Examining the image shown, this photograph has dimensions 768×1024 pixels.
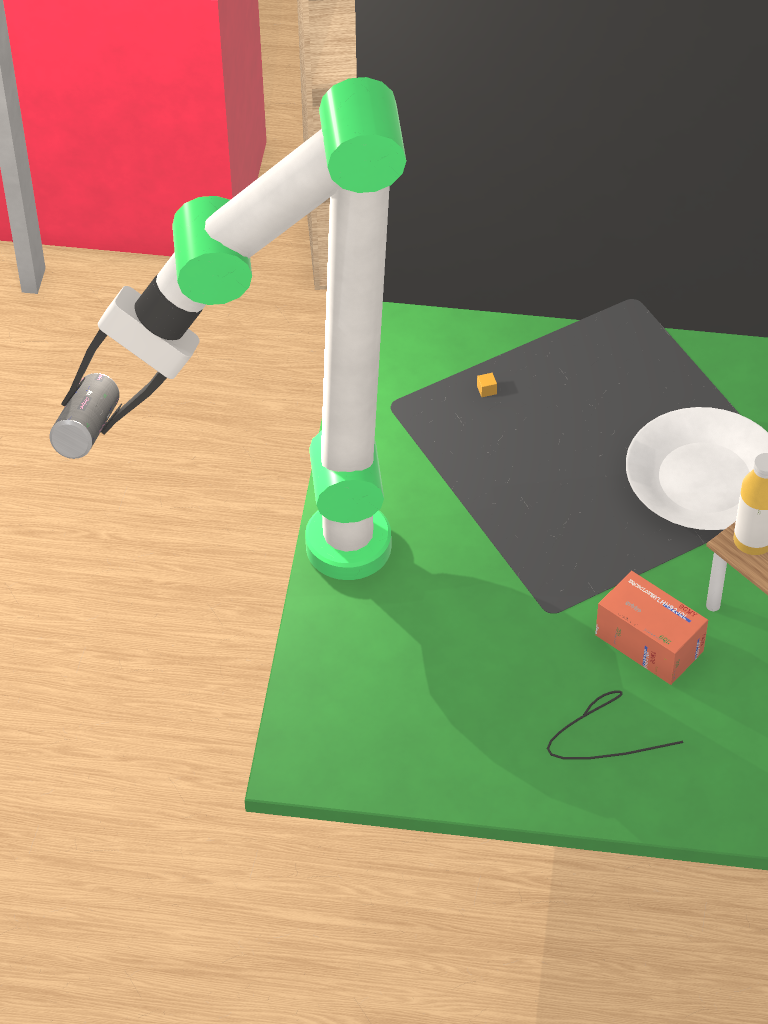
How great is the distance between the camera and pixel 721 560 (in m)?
3.21

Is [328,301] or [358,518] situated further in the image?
[358,518]

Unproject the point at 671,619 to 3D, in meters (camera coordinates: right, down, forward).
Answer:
(0.364, 0.136, 3.197)

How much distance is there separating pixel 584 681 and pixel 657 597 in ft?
0.47

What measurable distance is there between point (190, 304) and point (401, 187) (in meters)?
0.86

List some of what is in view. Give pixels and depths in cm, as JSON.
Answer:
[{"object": "can", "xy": [84, 416], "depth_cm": 304.8}]

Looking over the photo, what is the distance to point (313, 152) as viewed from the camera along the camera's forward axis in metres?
2.80

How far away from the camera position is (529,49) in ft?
11.54

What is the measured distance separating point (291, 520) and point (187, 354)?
4.286 feet

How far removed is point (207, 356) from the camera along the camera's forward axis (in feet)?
14.87

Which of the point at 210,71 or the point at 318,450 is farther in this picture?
the point at 210,71

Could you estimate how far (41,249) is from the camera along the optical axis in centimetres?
462.4

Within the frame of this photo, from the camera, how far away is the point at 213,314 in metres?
4.60

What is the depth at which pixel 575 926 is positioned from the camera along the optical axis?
379.3cm

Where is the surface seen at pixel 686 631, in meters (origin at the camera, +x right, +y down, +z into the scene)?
(0.382, 0.151, 3.185)

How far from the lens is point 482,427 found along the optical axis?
137.50 inches

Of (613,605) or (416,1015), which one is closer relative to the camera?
(613,605)

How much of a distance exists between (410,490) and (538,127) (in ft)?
1.94
